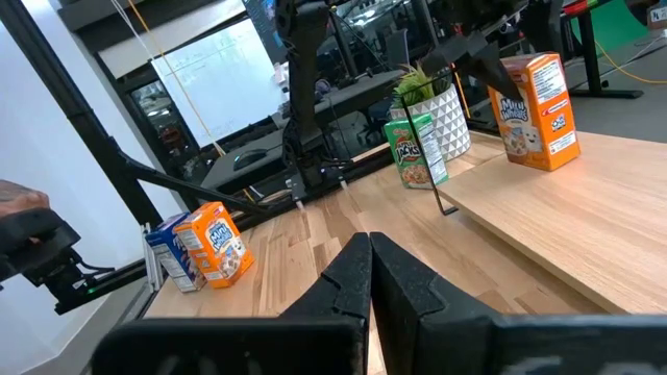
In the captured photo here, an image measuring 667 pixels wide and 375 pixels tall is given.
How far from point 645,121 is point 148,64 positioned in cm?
358.4

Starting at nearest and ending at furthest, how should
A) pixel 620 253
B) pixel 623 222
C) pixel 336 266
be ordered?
1. pixel 336 266
2. pixel 620 253
3. pixel 623 222

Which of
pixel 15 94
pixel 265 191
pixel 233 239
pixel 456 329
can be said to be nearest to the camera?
pixel 456 329

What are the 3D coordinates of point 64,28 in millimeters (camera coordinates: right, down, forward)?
(-2184, -1276, 2656)

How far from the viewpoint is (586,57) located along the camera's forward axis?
9.068ft

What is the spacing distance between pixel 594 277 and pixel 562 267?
22mm

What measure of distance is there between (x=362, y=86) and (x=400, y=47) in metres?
1.46

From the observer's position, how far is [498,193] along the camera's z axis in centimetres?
38.8

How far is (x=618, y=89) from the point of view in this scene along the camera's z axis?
264.8cm

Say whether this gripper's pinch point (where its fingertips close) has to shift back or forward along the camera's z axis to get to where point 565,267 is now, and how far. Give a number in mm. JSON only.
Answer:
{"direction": "forward", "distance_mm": 147}

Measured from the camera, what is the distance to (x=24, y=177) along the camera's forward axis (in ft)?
7.58

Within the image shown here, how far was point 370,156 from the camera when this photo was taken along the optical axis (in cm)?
83.2

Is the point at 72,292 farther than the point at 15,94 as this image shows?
No

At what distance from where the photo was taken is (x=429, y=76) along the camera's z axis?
36.5cm

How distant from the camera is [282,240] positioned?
0.64m

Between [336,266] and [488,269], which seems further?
[488,269]

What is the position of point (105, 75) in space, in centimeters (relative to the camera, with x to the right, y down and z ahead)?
(-196.8, -96.1, 282.1)

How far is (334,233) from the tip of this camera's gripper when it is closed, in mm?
473

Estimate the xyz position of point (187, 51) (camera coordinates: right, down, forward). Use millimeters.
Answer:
(-1227, -1112, 2708)

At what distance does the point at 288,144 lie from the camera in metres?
0.71

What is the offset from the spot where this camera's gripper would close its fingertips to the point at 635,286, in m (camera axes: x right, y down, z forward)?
(0.183, 0.045, 0.110)

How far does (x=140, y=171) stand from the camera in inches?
27.94

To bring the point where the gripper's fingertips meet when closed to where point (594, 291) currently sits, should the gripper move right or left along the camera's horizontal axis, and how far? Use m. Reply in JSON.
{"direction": "right", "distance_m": 0.164}

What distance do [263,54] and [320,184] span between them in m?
2.40

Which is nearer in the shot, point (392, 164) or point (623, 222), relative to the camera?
point (623, 222)

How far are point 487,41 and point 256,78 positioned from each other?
2712 millimetres

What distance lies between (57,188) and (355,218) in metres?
2.81
